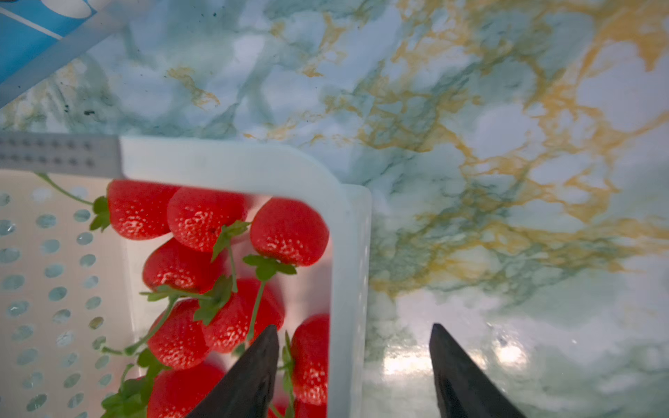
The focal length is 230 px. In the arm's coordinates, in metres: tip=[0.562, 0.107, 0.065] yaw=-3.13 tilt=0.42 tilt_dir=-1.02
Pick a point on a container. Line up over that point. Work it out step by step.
Container: pixel (73, 303)
Spot straight below the gripper: (365, 287)
Gap right in the picture ≈ -0.197 m
Gap up in the picture ≈ -0.020 m
Picture right, in the arm's axes = (cos(yaw), sin(yaw)) = (cos(-3.13), sin(-3.13)) = (-1.000, -0.012)
Picture up, in the arm's axes = (-sin(yaw), cos(yaw)) = (0.012, -1.000)
Move = gap right × picture right + gap up × picture up = -0.197 × (-1.000, -0.012) + (-0.020) × (0.012, -1.000) = (0.197, 0.022) m
New position = tip + move = (0.562, 0.107) + (0.197, 0.022) = (0.759, 0.129) m
Distance to move = √(0.197² + 0.022²) = 0.198 m
Lined up already (within 0.02 m)? 0.198 ≥ 0.02, so no
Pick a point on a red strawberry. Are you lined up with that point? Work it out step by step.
Red strawberry: pixel (200, 209)
Spot straight below the gripper: (365, 287)
Gap right in the picture ≈ -0.082 m
Gap up in the picture ≈ 0.045 m
Picture right, in the arm's axes = (cos(yaw), sin(yaw)) = (cos(-3.13), sin(-3.13)) = (-1.000, -0.012)
Picture up, in the arm's axes = (-sin(yaw), cos(yaw)) = (0.012, -1.000)
Move = gap right × picture right + gap up × picture up = -0.082 × (-1.000, -0.012) + 0.045 × (0.012, -1.000) = (0.083, -0.044) m
New position = tip + move = (0.562, 0.107) + (0.083, -0.044) = (0.645, 0.063) m
Distance to move = √(0.083² + (-0.044)²) = 0.094 m
Lined up (within 0.02 m)? 0.094 ≥ 0.02, so no
